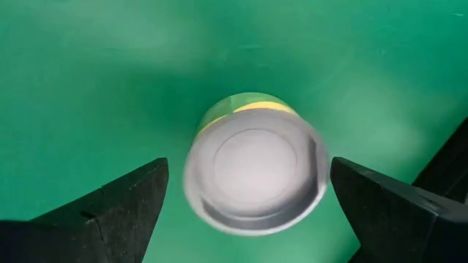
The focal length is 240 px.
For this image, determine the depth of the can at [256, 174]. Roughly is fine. 11 centimeters.
